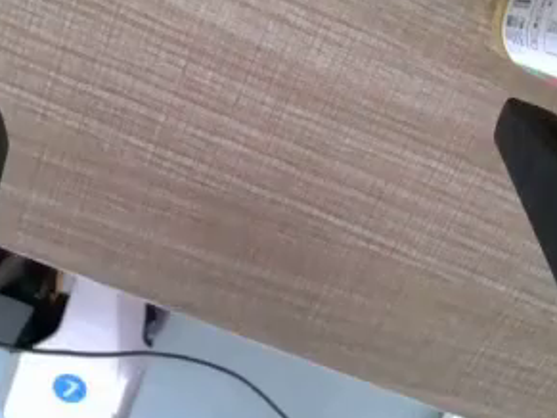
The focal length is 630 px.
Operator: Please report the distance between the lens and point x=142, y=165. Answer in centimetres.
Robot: The camera is 23.7 cm from point x=142, y=165.
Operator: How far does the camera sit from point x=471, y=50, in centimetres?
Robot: Somewhere near 22.9 cm.
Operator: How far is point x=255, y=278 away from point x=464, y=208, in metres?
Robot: Estimated: 0.085 m.
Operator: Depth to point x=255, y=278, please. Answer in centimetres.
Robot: Close to 25.8 cm.
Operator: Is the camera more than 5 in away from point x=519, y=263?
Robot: yes
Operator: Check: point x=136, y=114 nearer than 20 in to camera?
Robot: yes
